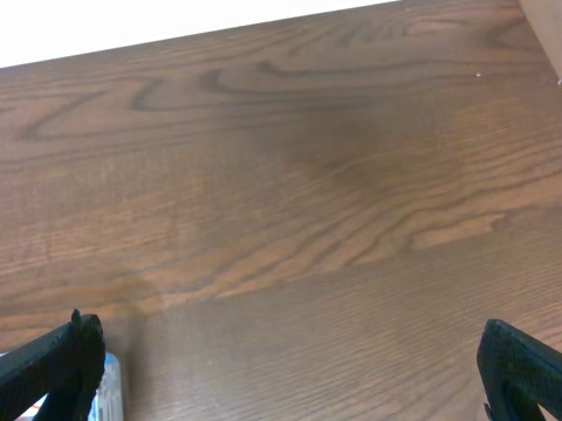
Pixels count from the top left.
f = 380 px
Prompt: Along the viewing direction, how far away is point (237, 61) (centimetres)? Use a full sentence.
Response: Point (237, 61) lies at roughly 50.1 centimetres from the camera.

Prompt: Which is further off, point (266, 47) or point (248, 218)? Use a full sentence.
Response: Of point (266, 47) and point (248, 218), the one farther from the camera is point (266, 47).

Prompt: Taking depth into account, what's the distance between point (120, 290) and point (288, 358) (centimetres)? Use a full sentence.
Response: Between point (120, 290) and point (288, 358), the distance is 19.2 centimetres.

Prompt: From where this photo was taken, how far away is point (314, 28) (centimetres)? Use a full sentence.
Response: As far as I can tell, point (314, 28) is 52.0 centimetres from the camera.

